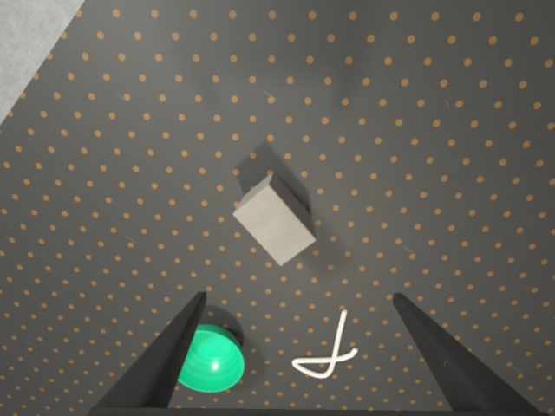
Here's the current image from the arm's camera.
Input: What's the depth of the block at [276, 219] in this frame?
Output: 23.7 centimetres.
Input: What's the depth of the spot at pixel [384, 37] in this frame?
Output: 24.8 centimetres.
Input: What's the depth of the spot at pixel [211, 45] in this frame?
Output: 25.7 centimetres.
Input: What's the depth of the bowl at [212, 360] in this frame?
Output: 35.7 centimetres.
Input: What's the depth of the spot at pixel [526, 149] in this frame?
Output: 27.1 centimetres.
Input: What's the depth of the spot at pixel [538, 315] in this frame?
Output: 32.3 centimetres.
Input: Which object has the greater depth, the spot at pixel [381, 388] or the spot at pixel [508, 97]?
Output: The spot at pixel [381, 388].
Input: Find the distance between the spot at pixel [512, 65] and the camera.
Output: 25.0 centimetres.
